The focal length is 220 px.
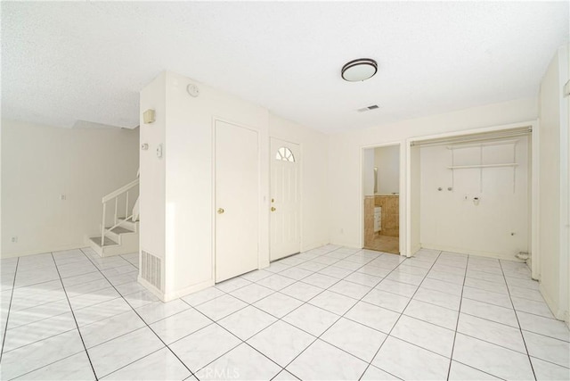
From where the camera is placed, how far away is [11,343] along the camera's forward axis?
180cm

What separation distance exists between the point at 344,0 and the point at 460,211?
462cm

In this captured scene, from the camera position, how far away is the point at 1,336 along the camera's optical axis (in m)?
1.89

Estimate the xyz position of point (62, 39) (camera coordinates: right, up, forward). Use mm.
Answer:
(-2033, 1377, 2000)

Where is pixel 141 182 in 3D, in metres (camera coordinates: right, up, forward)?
(-2.01, 0.11, 3.06)

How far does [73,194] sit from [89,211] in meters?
0.48

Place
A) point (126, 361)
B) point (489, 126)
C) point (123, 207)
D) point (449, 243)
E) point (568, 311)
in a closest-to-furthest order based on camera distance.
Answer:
point (126, 361) → point (568, 311) → point (489, 126) → point (449, 243) → point (123, 207)

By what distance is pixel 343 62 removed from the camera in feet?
7.80

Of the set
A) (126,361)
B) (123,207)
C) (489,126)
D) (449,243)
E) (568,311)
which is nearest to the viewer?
(126,361)

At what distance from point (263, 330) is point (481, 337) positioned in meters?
1.88

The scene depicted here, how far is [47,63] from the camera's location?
7.80 ft

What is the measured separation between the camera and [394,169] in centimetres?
690

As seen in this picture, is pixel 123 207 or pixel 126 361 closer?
pixel 126 361

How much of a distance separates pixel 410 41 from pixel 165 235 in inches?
126

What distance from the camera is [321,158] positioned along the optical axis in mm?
5246

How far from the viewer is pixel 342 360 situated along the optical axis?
1626 mm

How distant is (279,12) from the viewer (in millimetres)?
1698

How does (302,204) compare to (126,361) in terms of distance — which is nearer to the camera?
(126,361)

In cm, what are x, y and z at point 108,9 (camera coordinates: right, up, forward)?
(-135, 138, 167)

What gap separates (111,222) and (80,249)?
0.80 m

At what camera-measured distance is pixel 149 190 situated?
112 inches

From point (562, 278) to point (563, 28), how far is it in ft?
7.37

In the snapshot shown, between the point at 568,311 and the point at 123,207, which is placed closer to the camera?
the point at 568,311
